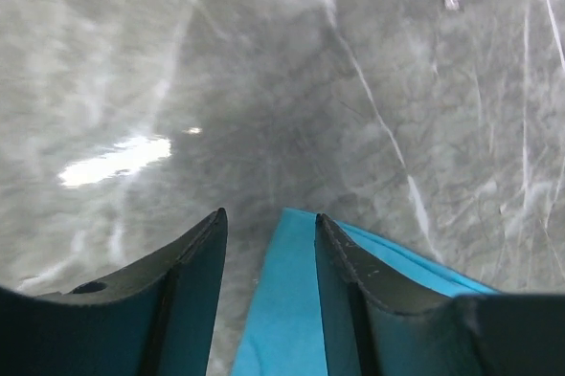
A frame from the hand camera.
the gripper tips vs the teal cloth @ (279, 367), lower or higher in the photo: higher
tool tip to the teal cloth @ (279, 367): 8.8 centimetres
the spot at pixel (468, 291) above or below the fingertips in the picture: below
